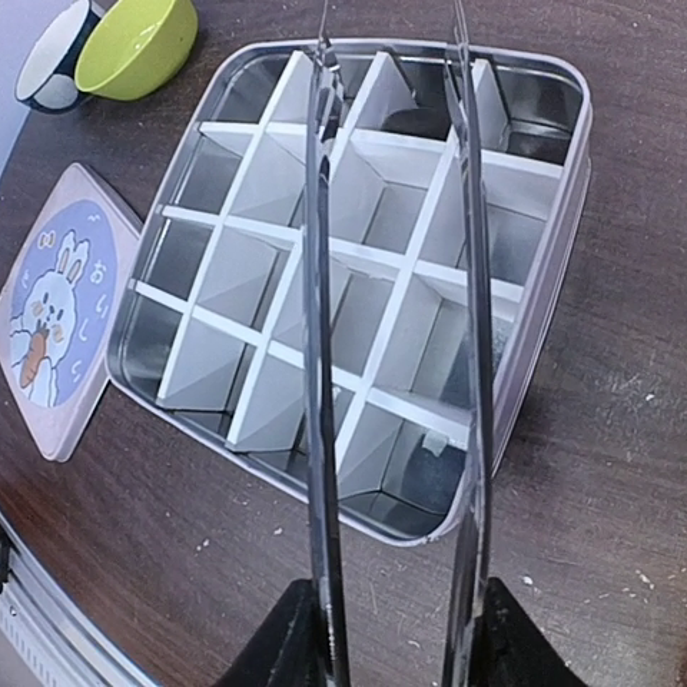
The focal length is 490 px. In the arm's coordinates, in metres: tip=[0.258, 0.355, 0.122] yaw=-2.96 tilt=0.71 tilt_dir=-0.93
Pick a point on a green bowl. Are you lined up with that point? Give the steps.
Green bowl: pixel (119, 72)
Where the gripper would land if lowered vertically: (490, 518)
Error right in the picture ≈ -0.210 m
Error up in the picture ≈ 0.271 m
Picture right, in the arm's axes = (cos(yaw), sin(yaw)) = (cos(-2.96), sin(-2.96)) = (-0.984, -0.181)
Picture up, in the arm's axes = (-sin(yaw), cos(yaw)) = (0.181, -0.984)
Move = error right × picture right + error up × picture up = -0.210 × (-0.984, -0.181) + 0.271 × (0.181, -0.984) = (0.256, -0.229) m
Target = tip + move = (0.258, 0.355) + (0.256, -0.229) = (0.514, 0.126) m
Length of the move = √(0.256² + (-0.229)²) = 0.343 m
Lined up (within 0.02 m)? 0.343 ≥ 0.02, so no
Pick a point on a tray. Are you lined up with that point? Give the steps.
Tray: pixel (205, 347)
Where the gripper would land if lowered vertically: (490, 518)
Error right in the picture ≈ -0.113 m
Error up in the picture ≈ 0.076 m
Picture right, in the arm's axes = (cos(yaw), sin(yaw)) = (cos(-2.96), sin(-2.96)) = (-0.984, -0.181)
Picture up, in the arm's axes = (-sin(yaw), cos(yaw)) = (0.181, -0.984)
Move = error right × picture right + error up × picture up = -0.113 × (-0.984, -0.181) + 0.076 × (0.181, -0.984) = (0.125, -0.054) m
Target = tip + move = (0.258, 0.355) + (0.125, -0.054) = (0.383, 0.301) m
Length of the move = √(0.125² + (-0.054)²) = 0.136 m
Lined up (within 0.02 m)? 0.136 ≥ 0.02, so no
